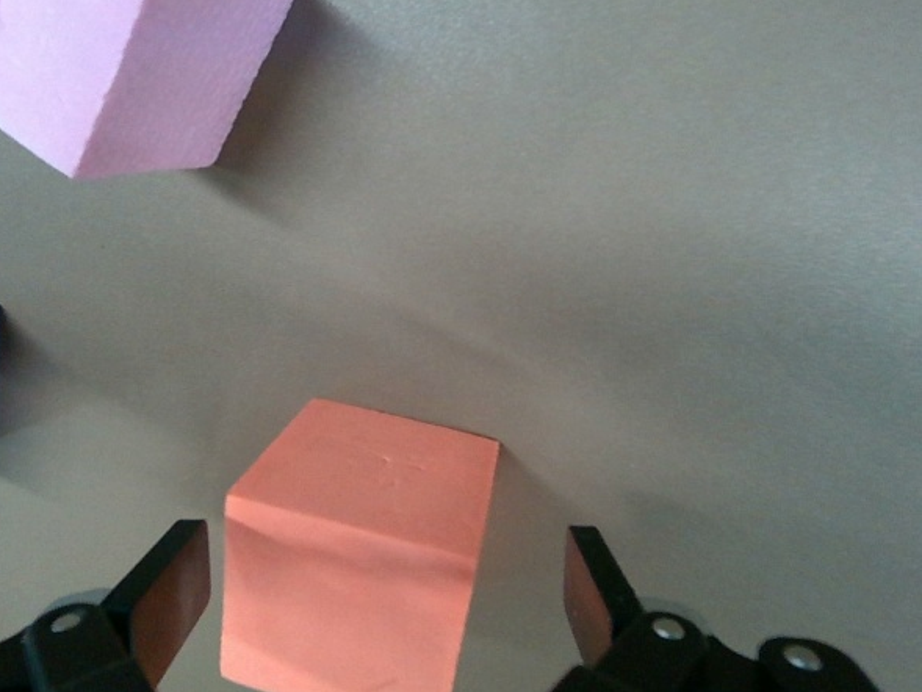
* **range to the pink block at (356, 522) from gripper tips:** 3.1 centimetres
